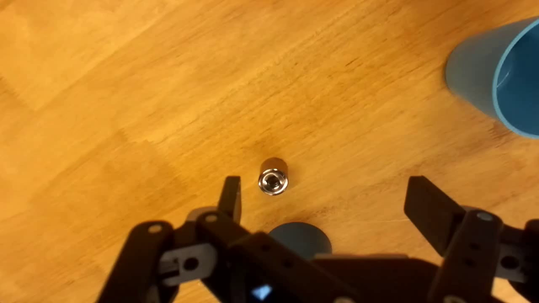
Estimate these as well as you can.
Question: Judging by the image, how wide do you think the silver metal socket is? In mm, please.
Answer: Roughly 24 mm.

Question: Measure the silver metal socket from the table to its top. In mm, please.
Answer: Roughly 39 mm.

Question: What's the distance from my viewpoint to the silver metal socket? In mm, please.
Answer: Roughly 267 mm.

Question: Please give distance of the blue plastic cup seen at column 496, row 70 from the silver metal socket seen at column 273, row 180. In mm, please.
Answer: Roughly 173 mm.

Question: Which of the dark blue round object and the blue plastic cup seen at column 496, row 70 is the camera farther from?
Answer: The dark blue round object.

